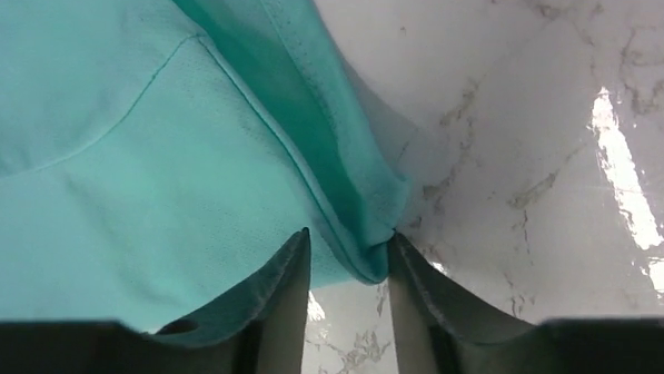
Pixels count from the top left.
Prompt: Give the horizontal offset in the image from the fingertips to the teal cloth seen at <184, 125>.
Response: Probably 6.0 centimeters left.

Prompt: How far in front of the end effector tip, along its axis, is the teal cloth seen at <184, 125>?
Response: The teal cloth seen at <184, 125>: 3.8 centimeters.

